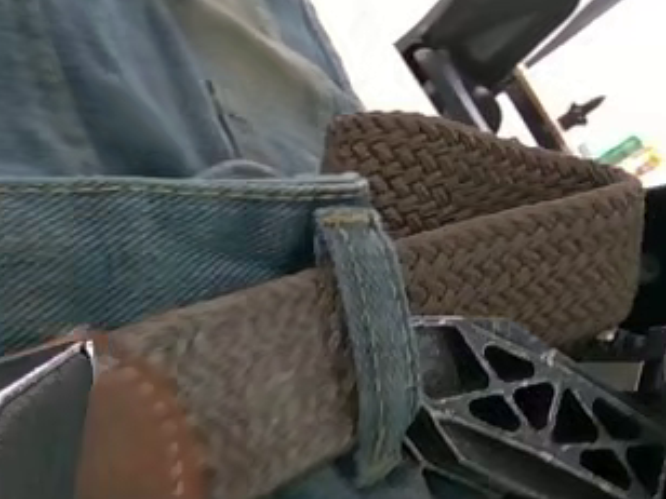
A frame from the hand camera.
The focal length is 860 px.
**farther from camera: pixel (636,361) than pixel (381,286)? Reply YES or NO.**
YES

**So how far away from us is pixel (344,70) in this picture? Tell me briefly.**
Somewhere near 0.46 m.

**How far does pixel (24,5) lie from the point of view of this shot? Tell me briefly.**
Maybe 0.19 m.

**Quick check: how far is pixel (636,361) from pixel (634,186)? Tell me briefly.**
Straight line: 0.04 m.

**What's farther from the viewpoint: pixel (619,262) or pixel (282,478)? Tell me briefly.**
Pixel (619,262) is the more distant one.

